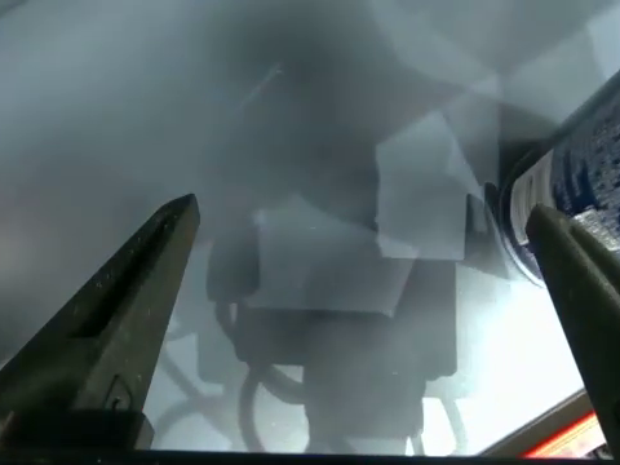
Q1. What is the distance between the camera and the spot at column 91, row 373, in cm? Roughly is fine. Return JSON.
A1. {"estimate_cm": 7}

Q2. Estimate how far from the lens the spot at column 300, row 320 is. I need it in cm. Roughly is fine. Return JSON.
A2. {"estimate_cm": 17}

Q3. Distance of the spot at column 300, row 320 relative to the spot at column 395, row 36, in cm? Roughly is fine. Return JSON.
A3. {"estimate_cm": 13}

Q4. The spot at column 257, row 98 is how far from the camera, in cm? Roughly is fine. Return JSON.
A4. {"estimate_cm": 19}

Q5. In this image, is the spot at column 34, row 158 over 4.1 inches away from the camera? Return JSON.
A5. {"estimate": true}

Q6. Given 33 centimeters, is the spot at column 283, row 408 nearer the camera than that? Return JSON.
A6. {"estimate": true}

